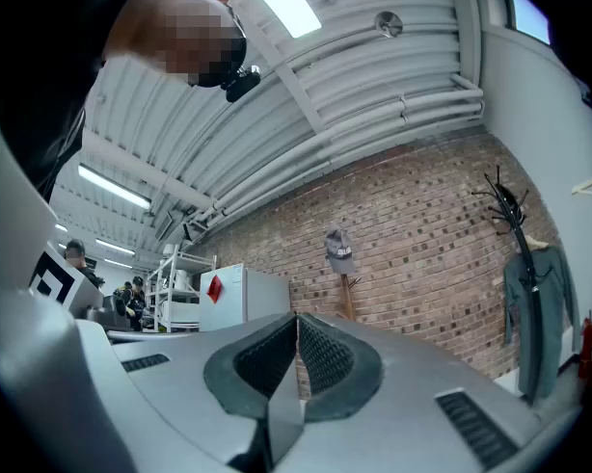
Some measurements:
| range to point x=189, y=247 | 290 cm. |
| range to point x=310, y=225 | 143 cm. |
| can see the cap | Yes. |
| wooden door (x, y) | No wooden door visible. |
